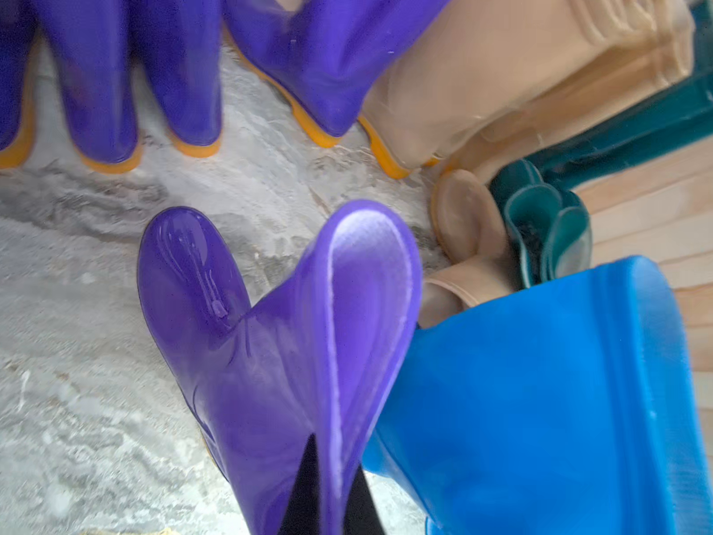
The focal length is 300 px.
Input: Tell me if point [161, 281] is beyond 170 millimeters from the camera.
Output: Yes.
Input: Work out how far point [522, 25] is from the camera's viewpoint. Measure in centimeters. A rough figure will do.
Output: 28 centimeters or so.
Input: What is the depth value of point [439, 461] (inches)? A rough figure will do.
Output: That's 8 inches.
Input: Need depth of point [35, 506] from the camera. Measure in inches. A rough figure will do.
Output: Roughly 8 inches from the viewpoint.
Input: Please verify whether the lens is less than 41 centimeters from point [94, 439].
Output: Yes.
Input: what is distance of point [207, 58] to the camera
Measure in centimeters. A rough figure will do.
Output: Estimated at 22 centimeters.
